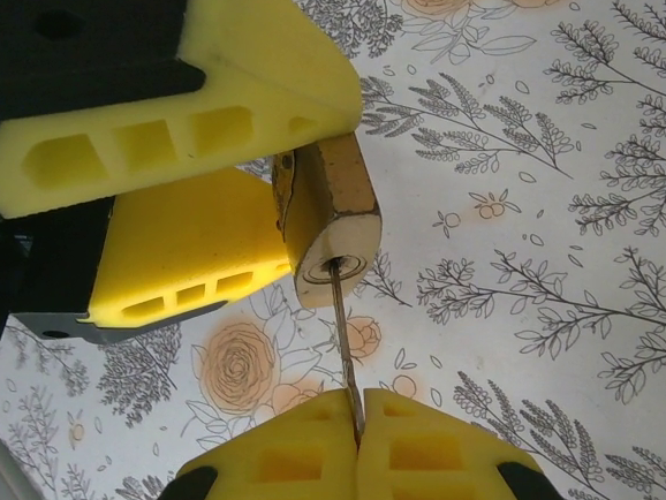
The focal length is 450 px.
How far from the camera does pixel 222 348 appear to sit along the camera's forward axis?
0.202 metres

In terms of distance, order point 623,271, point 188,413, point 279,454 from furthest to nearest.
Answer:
1. point 188,413
2. point 623,271
3. point 279,454

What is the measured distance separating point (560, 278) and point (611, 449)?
0.176ft

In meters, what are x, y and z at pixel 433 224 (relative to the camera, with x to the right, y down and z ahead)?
(0.039, -0.010, 0.172)

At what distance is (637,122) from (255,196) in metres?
0.131

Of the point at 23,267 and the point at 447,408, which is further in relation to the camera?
the point at 447,408

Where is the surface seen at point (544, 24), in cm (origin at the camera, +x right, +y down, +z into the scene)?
(8.3, -8.8, 17.0)

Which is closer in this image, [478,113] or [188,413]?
[478,113]

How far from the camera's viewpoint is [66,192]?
0.071 m

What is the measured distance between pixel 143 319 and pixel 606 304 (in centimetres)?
13.9

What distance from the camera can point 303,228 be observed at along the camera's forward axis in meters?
0.090

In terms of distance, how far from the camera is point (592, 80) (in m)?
0.157

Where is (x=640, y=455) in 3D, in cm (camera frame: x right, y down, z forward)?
(9.0, 6.0, 12.8)

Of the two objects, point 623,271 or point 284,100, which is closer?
point 284,100

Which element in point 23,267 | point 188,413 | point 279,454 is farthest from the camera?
point 188,413

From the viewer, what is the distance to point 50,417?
0.241m

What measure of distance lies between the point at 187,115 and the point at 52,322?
0.071 metres

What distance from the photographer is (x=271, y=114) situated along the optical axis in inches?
2.95

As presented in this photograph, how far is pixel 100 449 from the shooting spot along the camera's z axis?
22.0 centimetres

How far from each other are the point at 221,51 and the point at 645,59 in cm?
15.8

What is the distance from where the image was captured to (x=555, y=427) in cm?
13.9

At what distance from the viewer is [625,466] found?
0.129 metres
